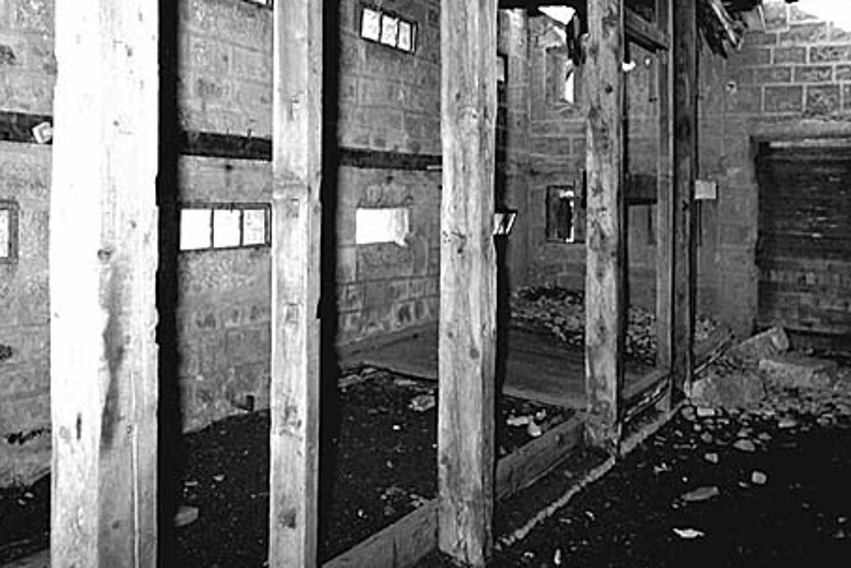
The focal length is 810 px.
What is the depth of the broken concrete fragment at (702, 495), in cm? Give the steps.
Endpoints: (681, 497), (719, 492)
Physical size: about 18.0 cm
Size in the image = sqrt((719 - 681)^2 + (497 - 492)^2) = 38 px
Depth = focal length * physical size / size in the image = 810 * 18.0 / 38 = 383.7 cm
